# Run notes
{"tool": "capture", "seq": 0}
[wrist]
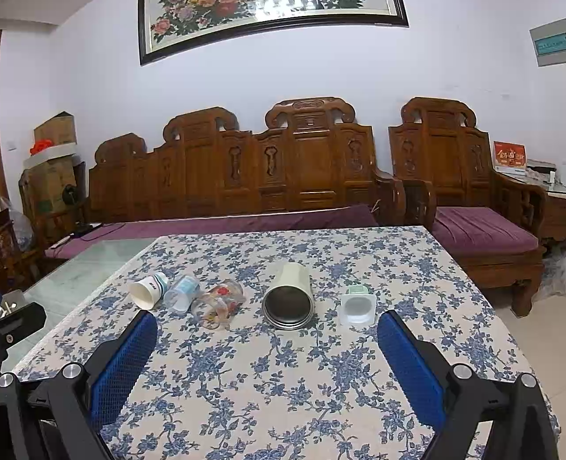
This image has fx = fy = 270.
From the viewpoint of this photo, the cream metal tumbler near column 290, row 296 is 49.7 cm away.
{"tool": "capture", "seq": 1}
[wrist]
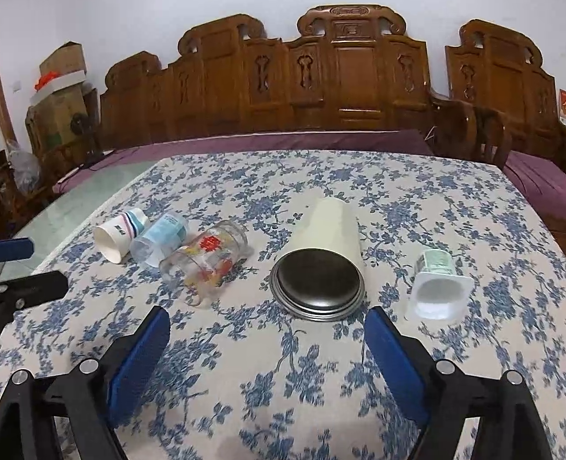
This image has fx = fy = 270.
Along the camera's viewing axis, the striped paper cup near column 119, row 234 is 36.5 cm out.
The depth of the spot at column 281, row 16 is 107.1 cm.
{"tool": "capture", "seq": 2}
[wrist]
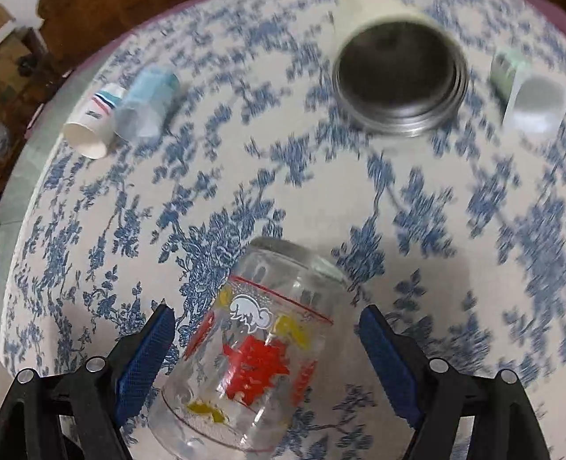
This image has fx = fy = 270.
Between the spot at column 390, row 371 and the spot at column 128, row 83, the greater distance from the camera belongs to the spot at column 128, row 83.
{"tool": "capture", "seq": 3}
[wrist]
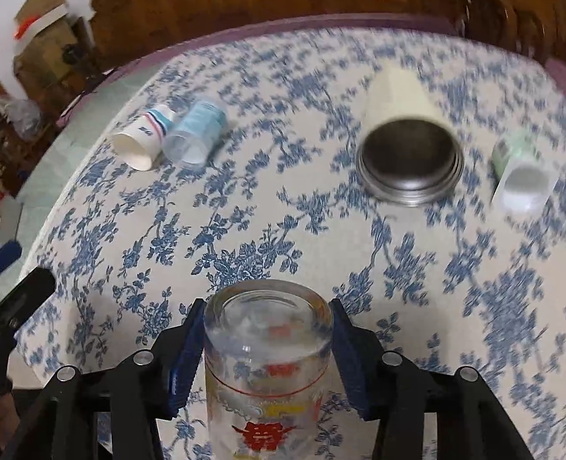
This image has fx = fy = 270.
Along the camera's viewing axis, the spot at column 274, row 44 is 50.0 cm out.
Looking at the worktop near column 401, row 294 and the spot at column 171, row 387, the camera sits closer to the spot at column 171, row 387.
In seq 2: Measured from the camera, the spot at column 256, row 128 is 21.6 cm away.
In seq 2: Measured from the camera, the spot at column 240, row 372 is 9.2 cm away.
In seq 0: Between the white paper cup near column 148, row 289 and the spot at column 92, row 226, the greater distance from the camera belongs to the spot at column 92, row 226.
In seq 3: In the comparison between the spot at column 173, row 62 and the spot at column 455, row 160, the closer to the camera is the spot at column 455, row 160.
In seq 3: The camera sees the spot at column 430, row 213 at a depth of 21.8 cm.
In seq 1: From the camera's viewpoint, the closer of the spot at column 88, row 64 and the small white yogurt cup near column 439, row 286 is the small white yogurt cup near column 439, row 286.
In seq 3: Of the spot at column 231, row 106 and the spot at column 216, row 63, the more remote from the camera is the spot at column 216, row 63.
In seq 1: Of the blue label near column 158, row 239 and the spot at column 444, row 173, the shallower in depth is the blue label near column 158, row 239.
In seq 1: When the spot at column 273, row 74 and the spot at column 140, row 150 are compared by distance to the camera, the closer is the spot at column 273, row 74.
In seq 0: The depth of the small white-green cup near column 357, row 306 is 45.5 cm.
